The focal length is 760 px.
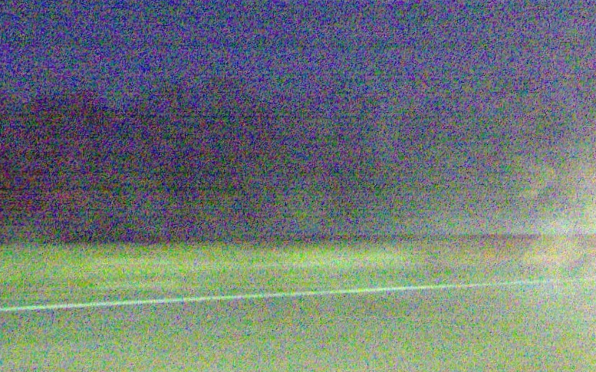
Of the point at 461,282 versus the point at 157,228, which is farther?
the point at 157,228

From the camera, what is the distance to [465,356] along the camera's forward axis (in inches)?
279

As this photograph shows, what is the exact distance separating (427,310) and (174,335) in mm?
3574

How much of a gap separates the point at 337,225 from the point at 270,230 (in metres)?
1.59

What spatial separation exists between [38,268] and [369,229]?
316 inches

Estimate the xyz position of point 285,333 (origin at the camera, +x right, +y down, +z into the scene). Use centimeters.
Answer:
(-12, 153, 814)

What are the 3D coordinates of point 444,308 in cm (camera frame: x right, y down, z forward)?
(201, 161, 1012)

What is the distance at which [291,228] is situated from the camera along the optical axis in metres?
16.4

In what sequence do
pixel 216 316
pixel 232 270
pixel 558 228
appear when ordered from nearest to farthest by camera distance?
1. pixel 216 316
2. pixel 232 270
3. pixel 558 228

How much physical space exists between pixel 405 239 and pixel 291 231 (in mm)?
3002

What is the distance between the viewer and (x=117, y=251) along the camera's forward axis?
1206 centimetres

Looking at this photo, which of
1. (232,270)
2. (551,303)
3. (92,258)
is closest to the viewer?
(551,303)

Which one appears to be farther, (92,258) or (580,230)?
(580,230)

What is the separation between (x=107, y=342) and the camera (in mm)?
7722

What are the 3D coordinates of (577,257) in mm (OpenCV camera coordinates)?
(6240, 1535, 16265)

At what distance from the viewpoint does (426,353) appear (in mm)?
7183

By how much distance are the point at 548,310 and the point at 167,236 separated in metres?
7.98

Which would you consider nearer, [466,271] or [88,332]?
[88,332]

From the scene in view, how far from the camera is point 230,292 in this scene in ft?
38.3

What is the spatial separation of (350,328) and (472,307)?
2.42 m

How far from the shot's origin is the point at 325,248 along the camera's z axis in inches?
534

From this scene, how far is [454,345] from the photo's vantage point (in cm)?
757

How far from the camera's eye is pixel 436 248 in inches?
578
